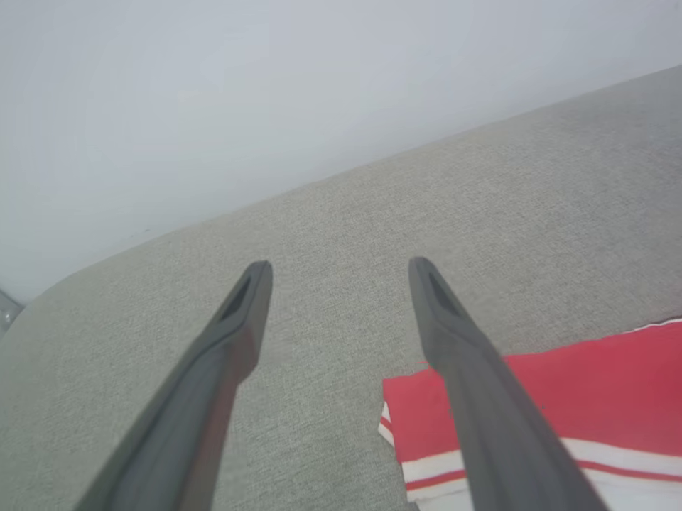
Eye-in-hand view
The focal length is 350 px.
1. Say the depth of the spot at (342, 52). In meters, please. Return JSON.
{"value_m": 0.506}
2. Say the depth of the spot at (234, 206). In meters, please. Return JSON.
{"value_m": 0.620}
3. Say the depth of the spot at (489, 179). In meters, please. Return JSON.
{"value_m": 0.353}
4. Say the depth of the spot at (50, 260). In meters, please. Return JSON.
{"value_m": 0.614}
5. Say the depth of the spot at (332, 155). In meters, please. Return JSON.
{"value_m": 0.601}
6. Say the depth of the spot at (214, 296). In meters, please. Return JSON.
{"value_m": 0.326}
